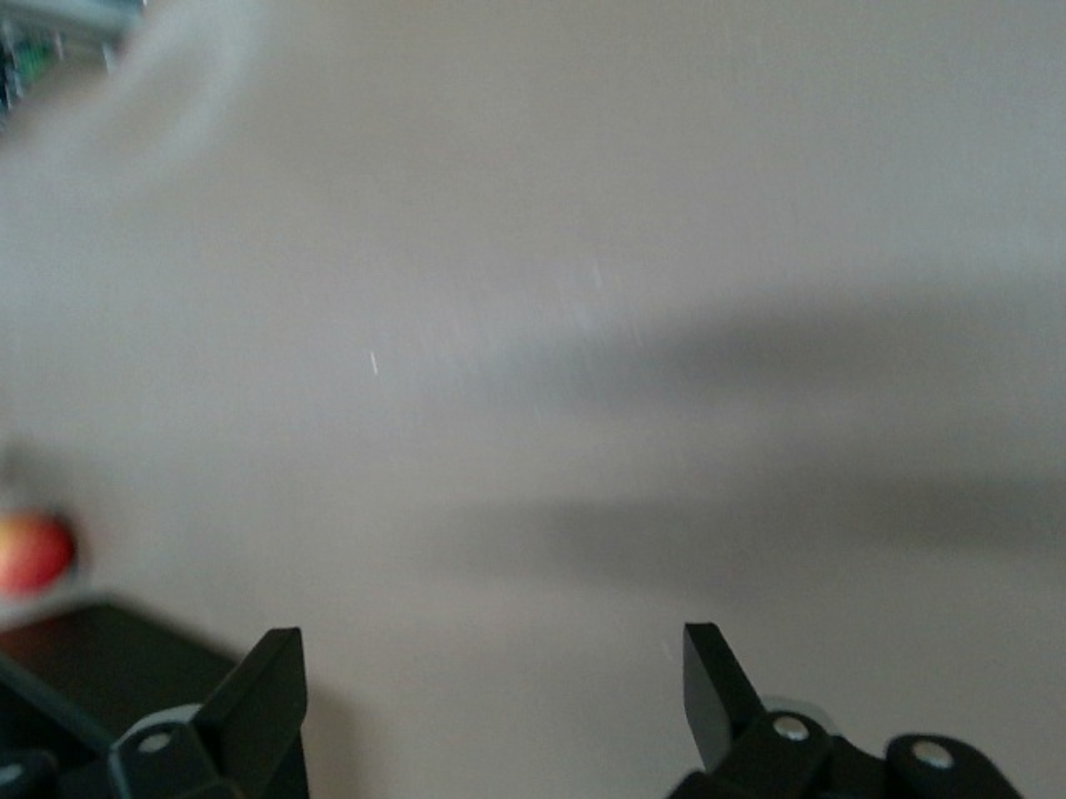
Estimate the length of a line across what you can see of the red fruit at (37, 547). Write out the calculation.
Real size ≈ 7.1 cm
Endpoints: (37, 513), (37, 590)
Apparent size = 590 - 513 = 77 px
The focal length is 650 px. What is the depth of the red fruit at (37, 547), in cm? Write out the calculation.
Distance = focal length · real size / apparent size = 650 · 7.1 / 77 = 59.9 cm
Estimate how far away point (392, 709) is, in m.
0.38
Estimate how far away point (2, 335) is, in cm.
63.9
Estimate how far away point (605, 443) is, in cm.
26.3
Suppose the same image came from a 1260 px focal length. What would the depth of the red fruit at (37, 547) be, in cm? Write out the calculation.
Distance = focal length · real size / apparent size = 1260 · 7.1 / 77 = 116.2 cm
